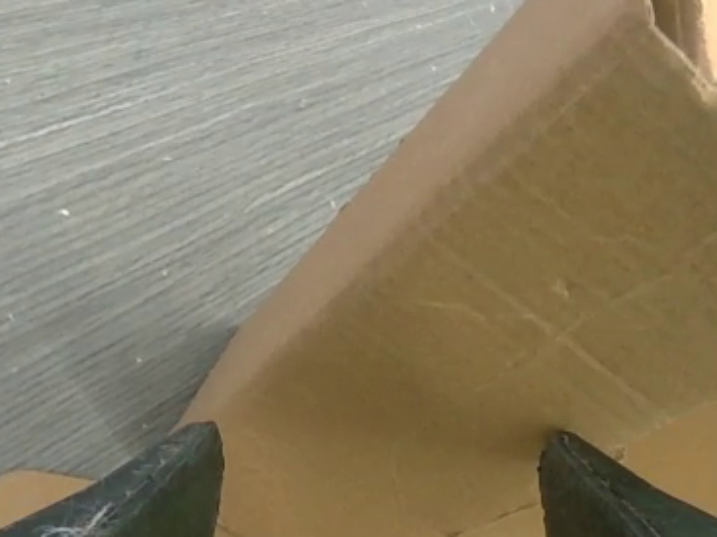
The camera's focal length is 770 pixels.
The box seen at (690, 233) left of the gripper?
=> Nope.
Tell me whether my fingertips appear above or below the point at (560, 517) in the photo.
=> Above.
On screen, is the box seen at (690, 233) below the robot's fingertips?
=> Nope.
